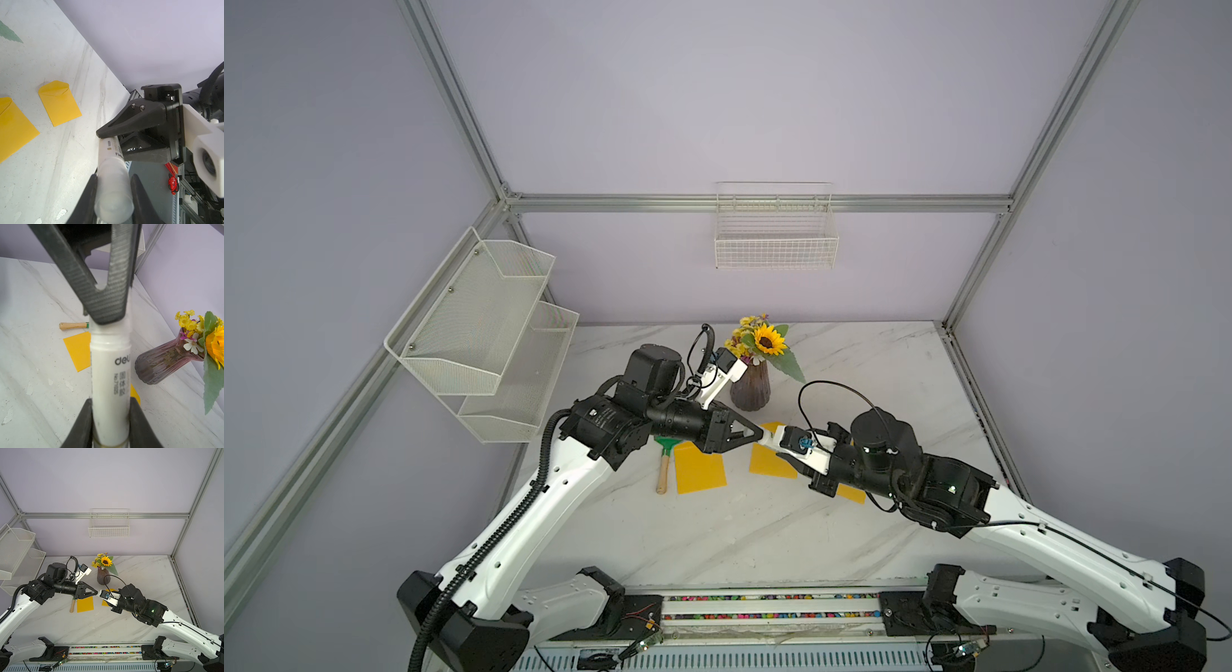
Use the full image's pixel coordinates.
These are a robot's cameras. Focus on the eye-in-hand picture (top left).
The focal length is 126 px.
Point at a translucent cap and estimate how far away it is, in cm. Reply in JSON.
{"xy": [113, 193], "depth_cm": 7.0}
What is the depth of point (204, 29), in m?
0.506
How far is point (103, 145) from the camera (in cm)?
12.6
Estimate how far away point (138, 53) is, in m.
0.655
